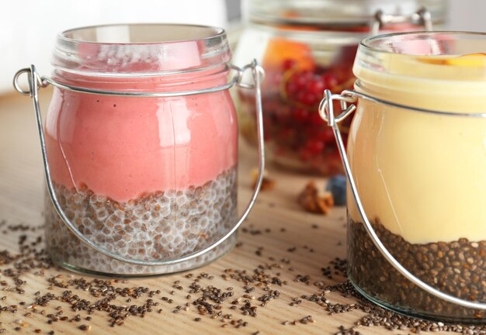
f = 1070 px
[request] What distance separates the peach slice at pixel column 288, row 53 from the camera? Report lengths in metres. Leave out the unit.
[reply] 0.521
[request] What distance separates the blueberry from the camera? Report lengths in metres. Leave out the unit.
[reply] 0.496
[request] What distance separates the dessert jar at pixel column 140, row 147 from the camera? Report lengths in metres. Leave out the unit.
[reply] 0.406
[request] What distance separates the walnut piece at pixel column 315, row 199 from the camera? Report lengths in metres. Leave out the unit.
[reply] 0.489
[request] The blueberry: how long? Report lengths in metres. Leave out the unit.
[reply] 0.014
